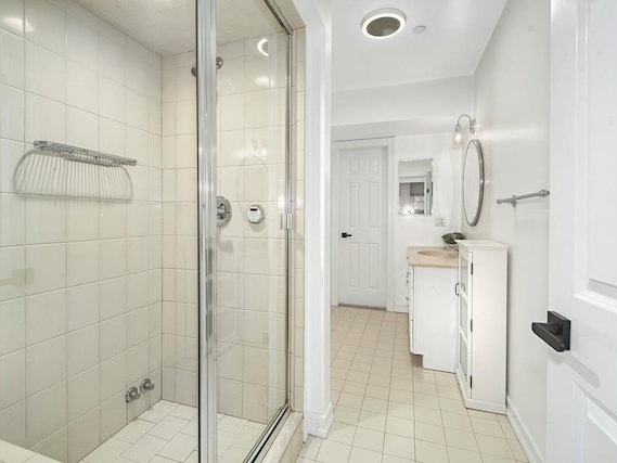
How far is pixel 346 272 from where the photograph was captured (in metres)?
4.01

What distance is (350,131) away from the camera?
3.39m

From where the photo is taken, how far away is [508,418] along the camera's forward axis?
171 centimetres

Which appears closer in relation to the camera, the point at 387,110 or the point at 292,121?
the point at 292,121

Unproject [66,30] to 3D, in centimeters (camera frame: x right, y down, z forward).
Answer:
(-96, -80, 114)

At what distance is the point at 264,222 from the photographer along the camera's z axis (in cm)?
151

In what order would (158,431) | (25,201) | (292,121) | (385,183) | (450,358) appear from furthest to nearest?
(385,183)
(450,358)
(292,121)
(158,431)
(25,201)

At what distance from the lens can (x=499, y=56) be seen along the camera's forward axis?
2041mm

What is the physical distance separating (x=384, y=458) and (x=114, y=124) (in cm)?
205

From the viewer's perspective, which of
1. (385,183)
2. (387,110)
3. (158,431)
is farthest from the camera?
(385,183)

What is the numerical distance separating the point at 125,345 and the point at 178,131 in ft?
3.27

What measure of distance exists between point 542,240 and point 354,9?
1910mm

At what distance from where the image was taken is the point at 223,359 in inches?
47.8

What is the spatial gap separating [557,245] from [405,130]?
295 cm

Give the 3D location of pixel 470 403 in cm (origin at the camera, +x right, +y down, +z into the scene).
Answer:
(103, 110, 181)

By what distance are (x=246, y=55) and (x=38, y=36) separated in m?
0.78

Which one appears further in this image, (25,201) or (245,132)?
(245,132)

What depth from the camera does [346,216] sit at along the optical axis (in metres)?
3.99

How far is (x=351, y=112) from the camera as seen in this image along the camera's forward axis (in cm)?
317

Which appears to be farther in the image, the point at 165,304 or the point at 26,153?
the point at 165,304

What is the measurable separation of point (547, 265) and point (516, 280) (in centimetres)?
39

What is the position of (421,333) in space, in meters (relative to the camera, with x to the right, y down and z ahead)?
(0.91, 0.82, 2.29)

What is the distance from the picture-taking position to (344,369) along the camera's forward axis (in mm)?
2298
